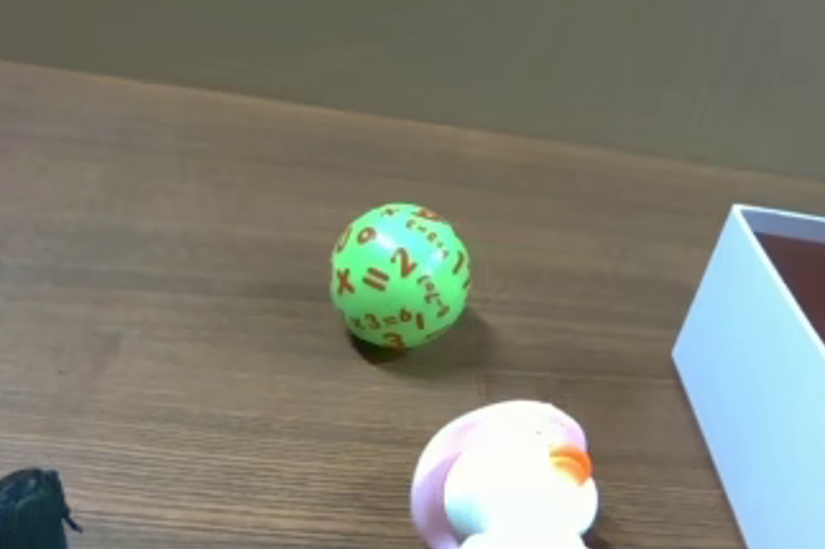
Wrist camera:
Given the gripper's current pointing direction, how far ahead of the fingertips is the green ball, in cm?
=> 23.7 cm
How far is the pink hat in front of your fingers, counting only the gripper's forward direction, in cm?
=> 16.1 cm
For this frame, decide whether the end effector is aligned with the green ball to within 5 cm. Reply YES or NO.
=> NO
